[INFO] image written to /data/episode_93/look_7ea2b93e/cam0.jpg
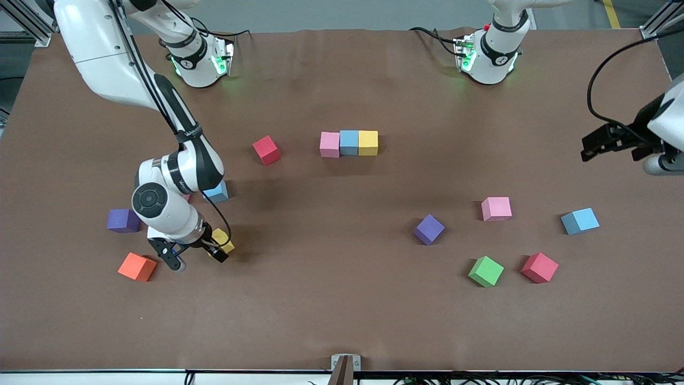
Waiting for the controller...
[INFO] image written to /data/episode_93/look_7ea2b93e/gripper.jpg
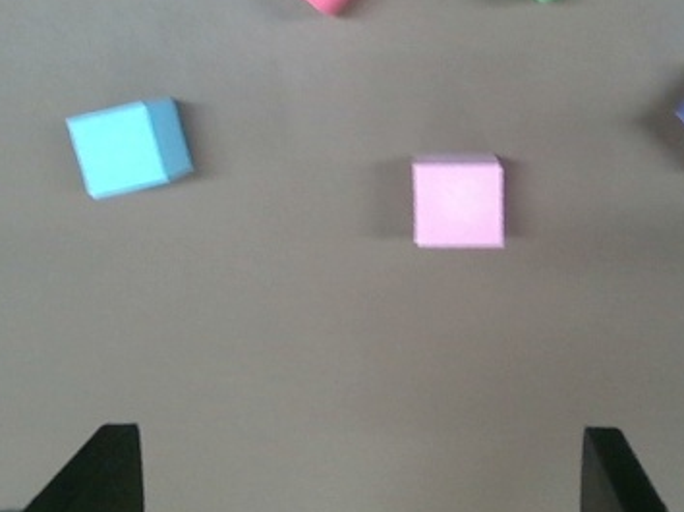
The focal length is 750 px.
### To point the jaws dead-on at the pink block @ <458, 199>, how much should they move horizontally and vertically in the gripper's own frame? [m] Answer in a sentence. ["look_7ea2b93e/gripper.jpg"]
Lining up the fingers on the pink block @ <458, 199> means moving them 0.046 meters to the right and 0.020 meters up.

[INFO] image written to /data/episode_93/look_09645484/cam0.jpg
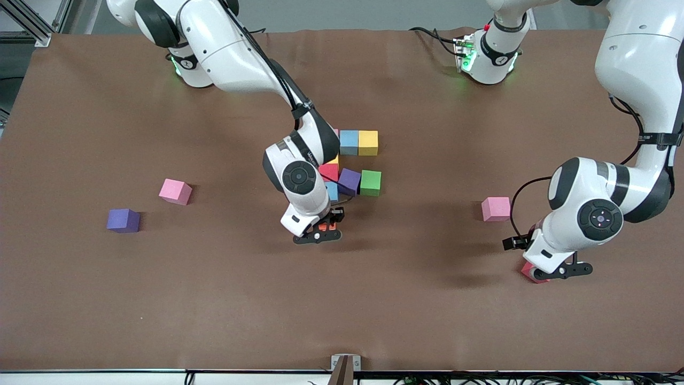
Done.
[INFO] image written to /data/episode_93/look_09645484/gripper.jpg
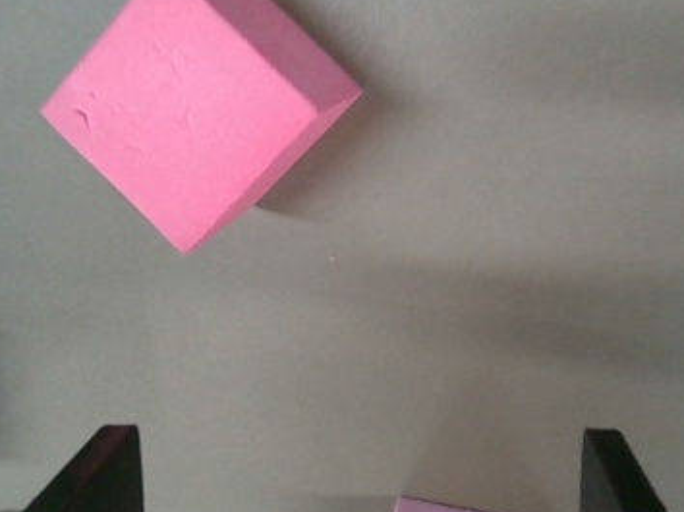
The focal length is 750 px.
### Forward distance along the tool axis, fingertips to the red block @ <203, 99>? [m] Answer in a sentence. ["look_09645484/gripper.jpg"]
The approach depth from the fingertips to the red block @ <203, 99> is about 0.050 meters.

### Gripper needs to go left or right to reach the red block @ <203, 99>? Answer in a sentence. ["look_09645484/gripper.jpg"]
With respect to the fingers, the red block @ <203, 99> is located on the left.

